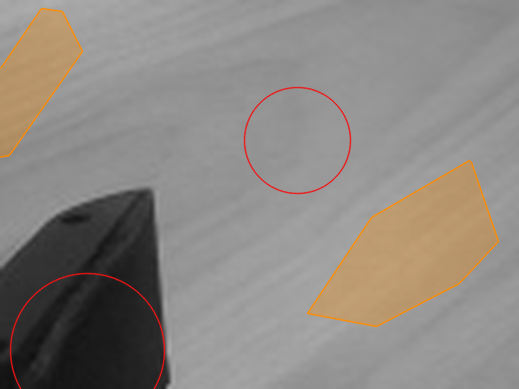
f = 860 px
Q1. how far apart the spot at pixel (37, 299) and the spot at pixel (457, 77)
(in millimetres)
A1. ~132 millimetres

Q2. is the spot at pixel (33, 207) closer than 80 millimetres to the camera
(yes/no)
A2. no

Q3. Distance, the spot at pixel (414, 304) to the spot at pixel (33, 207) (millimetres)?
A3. ~72 millimetres

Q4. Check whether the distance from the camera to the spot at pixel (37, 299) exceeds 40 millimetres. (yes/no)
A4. yes

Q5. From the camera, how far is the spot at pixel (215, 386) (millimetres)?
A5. ~147 millimetres

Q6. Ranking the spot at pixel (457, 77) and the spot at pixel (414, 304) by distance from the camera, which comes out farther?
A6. the spot at pixel (457, 77)

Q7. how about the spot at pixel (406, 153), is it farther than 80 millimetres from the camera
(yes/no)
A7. yes

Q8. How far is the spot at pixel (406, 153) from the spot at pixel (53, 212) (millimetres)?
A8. ~70 millimetres

